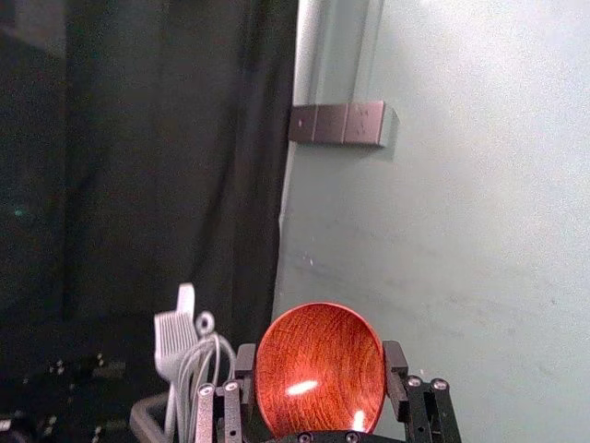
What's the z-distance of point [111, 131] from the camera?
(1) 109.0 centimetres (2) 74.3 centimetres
2
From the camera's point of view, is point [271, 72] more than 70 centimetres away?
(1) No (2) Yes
2
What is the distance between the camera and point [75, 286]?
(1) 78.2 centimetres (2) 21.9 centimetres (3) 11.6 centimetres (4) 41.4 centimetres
1
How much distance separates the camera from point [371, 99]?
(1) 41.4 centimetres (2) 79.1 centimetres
2
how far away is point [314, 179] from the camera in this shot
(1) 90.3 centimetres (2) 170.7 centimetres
1
